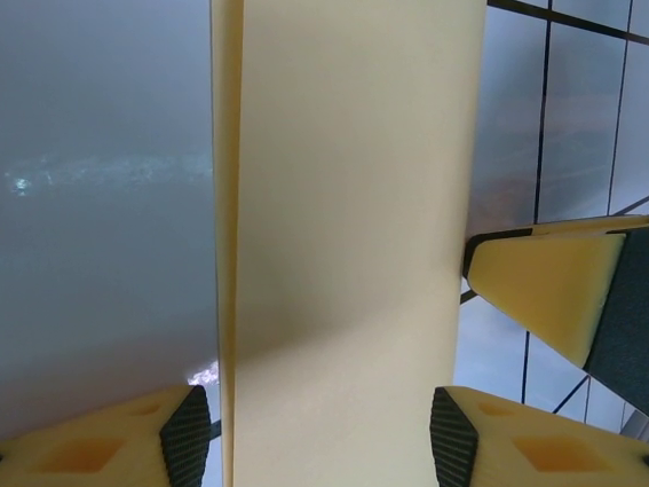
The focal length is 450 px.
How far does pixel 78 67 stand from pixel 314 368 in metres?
0.085

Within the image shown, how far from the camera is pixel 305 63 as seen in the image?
0.100m

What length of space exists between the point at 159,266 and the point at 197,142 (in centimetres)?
2.5

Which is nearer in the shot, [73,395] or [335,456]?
[73,395]

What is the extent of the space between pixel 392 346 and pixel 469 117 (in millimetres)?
78

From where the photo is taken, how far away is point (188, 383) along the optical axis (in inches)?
3.67

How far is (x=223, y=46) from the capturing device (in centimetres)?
8.6

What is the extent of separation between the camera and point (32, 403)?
0.241ft

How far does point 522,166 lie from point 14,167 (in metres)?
0.171

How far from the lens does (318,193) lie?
0.109 metres

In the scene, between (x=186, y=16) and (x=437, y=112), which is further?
(x=437, y=112)

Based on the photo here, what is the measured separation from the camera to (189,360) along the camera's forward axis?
0.303ft

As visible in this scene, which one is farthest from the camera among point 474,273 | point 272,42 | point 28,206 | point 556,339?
point 474,273

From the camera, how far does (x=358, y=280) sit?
12.4 cm

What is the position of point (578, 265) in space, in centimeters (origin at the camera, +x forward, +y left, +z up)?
(11.6, -6.5, -0.6)

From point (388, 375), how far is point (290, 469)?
1.61 inches

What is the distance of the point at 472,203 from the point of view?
0.159 metres

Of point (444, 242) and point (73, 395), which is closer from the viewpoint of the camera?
point (73, 395)

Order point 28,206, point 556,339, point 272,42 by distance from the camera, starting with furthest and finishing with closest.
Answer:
point 556,339
point 272,42
point 28,206

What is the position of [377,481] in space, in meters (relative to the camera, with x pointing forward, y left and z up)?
(0.146, -0.017, -0.077)

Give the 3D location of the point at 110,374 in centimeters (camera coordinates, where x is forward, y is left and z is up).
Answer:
(8.2, 3.9, -2.4)

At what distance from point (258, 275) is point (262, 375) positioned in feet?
0.080

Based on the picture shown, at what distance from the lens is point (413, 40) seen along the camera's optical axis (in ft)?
0.405
